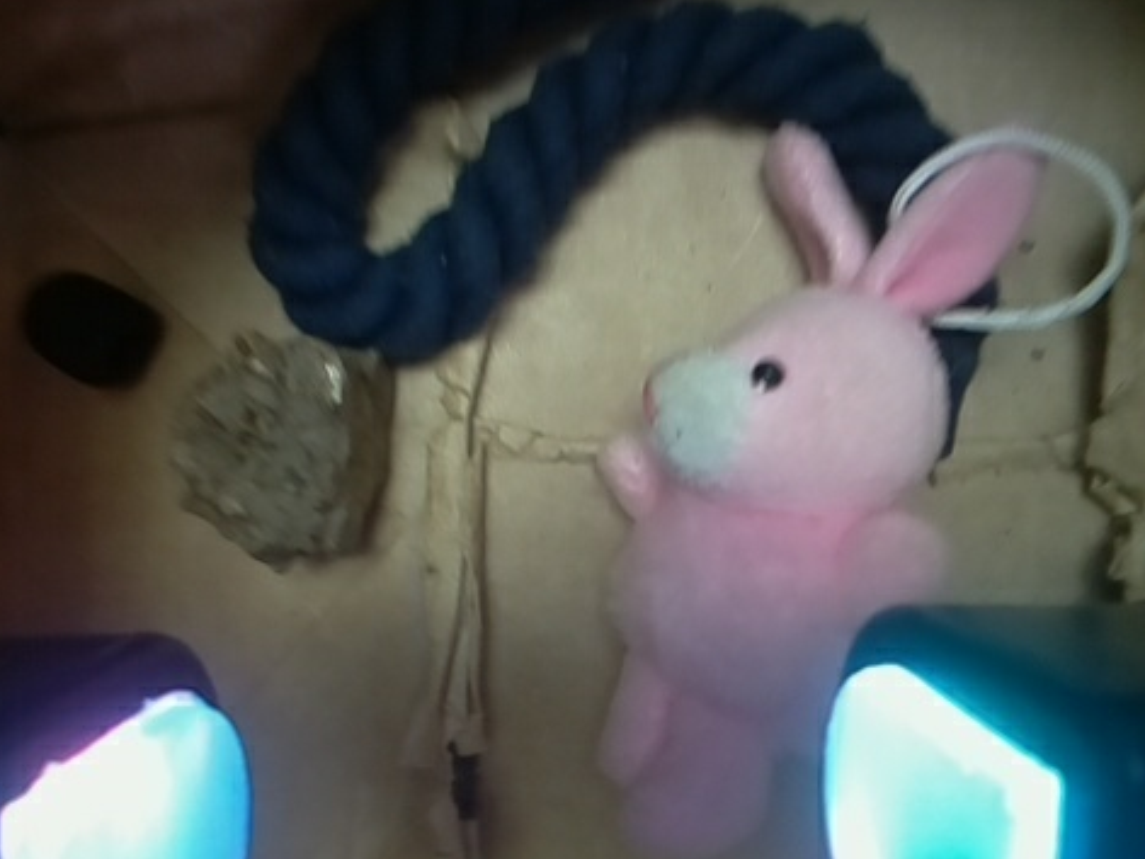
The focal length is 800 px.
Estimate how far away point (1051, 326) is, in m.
0.125
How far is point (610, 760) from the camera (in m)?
0.116
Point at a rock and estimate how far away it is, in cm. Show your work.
Location: (275, 450)
Endpoints: (257, 558), (310, 339)
Size in pixels = √((310 − 257)² + (558 − 339)²) = 225 px
Real size ≈ 3.4 cm
Depth = focal length × real size / size in pixels = 800 × 3.4 / 225 = 12.1 cm
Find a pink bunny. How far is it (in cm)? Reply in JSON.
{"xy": [782, 518], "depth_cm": 10.3}
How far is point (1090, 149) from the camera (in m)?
0.120
